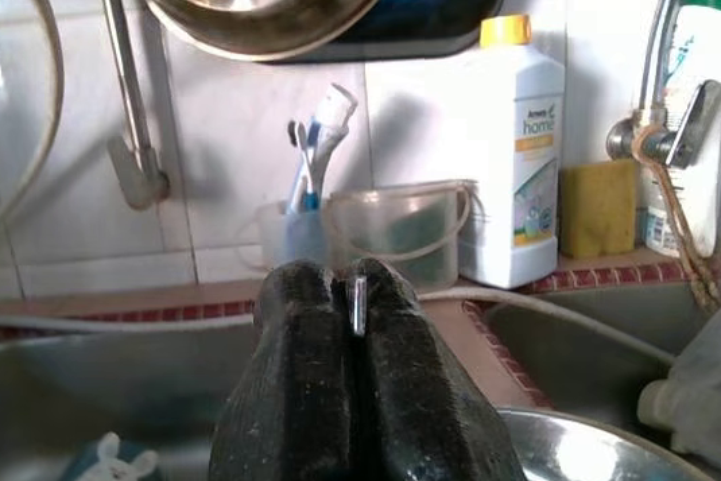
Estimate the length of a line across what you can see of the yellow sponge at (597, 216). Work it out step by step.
Real size ≈ 9.0 cm
Edges: (597, 163), (597, 255)
Apparent size = 255 - 163 = 92 px
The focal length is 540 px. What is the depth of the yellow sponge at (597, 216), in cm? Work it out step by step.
Depth = focal length · real size / apparent size = 540 · 9.0 / 92 = 52.8 cm
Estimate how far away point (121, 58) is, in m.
0.487
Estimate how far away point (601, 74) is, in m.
0.525
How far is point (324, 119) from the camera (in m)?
0.456
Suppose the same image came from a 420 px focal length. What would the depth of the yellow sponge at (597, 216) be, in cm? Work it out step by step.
Depth = focal length · real size / apparent size = 420 · 9.0 / 92 = 41.1 cm
